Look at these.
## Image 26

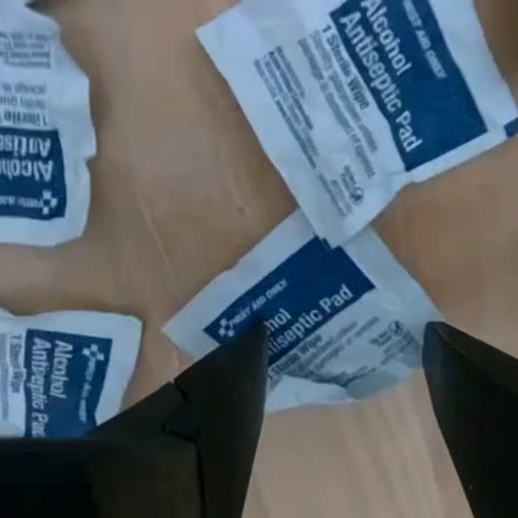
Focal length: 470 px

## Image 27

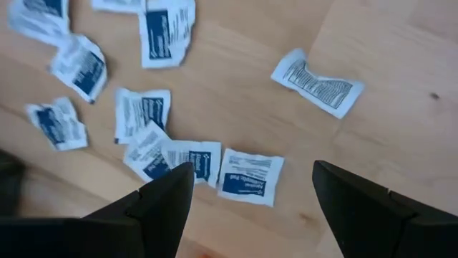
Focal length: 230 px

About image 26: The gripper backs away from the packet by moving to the right.
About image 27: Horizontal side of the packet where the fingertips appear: left
